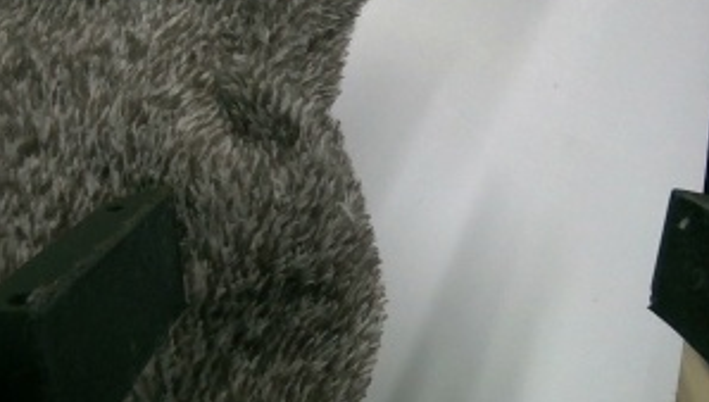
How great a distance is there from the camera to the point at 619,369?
16.5cm

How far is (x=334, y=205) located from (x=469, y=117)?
0.11 meters

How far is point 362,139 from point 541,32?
102mm

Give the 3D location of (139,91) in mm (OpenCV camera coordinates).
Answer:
(-49, -25, 116)

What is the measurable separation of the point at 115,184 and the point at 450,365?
0.11 meters

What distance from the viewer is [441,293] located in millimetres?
169

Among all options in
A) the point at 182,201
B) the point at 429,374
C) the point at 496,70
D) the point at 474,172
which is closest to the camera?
the point at 182,201

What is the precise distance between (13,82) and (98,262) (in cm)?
7.5

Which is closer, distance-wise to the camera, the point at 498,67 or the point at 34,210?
the point at 34,210

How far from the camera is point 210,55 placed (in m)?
0.13

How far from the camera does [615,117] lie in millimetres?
209

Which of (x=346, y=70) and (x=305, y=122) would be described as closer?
(x=305, y=122)

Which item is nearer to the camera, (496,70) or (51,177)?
(51,177)

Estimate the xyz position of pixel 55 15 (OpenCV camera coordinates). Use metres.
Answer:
(-0.076, -0.047, 0.130)

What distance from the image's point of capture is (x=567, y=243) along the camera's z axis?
18.2 cm

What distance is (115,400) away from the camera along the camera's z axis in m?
0.07

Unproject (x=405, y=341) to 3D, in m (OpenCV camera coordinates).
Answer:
(0.016, 0.043, 0.161)

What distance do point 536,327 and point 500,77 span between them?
10.2 cm

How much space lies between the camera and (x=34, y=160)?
11.1 cm

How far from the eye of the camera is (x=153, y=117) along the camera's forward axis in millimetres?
112

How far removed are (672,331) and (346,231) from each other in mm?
132

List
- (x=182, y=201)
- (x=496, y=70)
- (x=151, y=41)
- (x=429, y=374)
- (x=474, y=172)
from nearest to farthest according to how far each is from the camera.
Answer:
(x=182, y=201)
(x=151, y=41)
(x=429, y=374)
(x=474, y=172)
(x=496, y=70)

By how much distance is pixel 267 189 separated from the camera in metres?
0.10
